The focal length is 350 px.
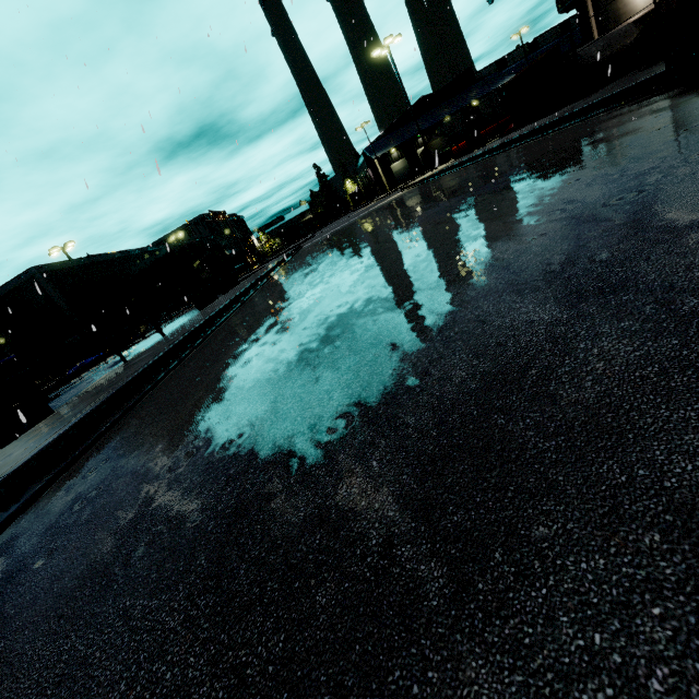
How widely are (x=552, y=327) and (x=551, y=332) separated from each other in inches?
2.0

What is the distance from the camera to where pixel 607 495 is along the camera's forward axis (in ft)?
2.94

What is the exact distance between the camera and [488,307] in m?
2.19

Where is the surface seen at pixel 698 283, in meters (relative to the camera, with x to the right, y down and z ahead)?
(1.43, -0.27, 1.43)

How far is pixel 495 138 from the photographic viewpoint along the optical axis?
29.3 meters

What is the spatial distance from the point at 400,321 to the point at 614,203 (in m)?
1.88

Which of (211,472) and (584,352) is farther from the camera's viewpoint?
(211,472)

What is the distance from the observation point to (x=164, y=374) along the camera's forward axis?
598cm

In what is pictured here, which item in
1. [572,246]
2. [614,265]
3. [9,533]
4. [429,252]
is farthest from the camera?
[429,252]

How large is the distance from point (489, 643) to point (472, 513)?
1.06 ft

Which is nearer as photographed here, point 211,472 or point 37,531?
point 211,472

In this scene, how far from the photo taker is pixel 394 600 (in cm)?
93

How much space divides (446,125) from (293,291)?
4869cm

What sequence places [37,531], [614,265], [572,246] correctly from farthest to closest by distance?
[37,531] → [572,246] → [614,265]

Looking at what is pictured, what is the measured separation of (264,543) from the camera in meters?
1.35

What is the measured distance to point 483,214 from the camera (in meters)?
4.80

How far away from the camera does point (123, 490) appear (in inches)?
98.3

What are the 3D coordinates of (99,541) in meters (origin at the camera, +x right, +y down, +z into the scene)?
(-1.44, 1.11, 2.02)

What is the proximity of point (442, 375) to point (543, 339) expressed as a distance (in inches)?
19.1

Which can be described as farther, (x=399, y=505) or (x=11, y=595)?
(x=11, y=595)

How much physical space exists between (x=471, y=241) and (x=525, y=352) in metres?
2.58

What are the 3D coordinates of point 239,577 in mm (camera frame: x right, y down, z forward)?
(-396, 822, 1262)

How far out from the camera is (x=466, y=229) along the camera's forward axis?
4.47 metres
